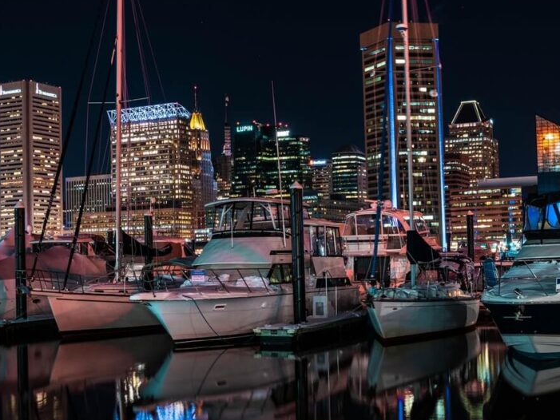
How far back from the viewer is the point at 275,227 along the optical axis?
24.3 m

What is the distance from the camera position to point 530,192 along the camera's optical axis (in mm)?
62249

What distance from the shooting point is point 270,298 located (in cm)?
2146

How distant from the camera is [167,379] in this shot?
16073mm

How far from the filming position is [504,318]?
15.9m

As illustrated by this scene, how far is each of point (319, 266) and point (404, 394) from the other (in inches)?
431

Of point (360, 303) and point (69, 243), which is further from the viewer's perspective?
point (69, 243)

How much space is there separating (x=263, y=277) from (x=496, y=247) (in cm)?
6310

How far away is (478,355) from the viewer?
19.1 meters

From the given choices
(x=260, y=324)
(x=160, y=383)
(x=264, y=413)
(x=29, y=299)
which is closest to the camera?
(x=264, y=413)

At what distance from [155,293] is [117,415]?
304 inches

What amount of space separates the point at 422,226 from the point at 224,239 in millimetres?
12591

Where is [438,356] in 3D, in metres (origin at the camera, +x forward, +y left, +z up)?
(18.84, -4.49, -4.16)

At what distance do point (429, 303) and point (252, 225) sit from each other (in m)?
7.12

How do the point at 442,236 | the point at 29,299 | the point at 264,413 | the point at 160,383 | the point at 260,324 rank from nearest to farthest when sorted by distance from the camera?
the point at 264,413 < the point at 160,383 < the point at 260,324 < the point at 29,299 < the point at 442,236

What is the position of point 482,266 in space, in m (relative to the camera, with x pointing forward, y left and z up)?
(27.79, -8.44, -2.36)

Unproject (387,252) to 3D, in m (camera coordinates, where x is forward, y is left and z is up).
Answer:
(29.27, -4.74, -1.88)

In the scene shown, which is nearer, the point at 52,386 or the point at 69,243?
the point at 52,386

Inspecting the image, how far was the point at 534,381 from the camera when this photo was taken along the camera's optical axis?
47.8ft

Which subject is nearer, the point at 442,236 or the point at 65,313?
the point at 65,313

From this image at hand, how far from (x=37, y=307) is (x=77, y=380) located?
443 inches

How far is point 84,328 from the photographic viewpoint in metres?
24.1

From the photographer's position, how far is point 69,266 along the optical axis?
2399 centimetres
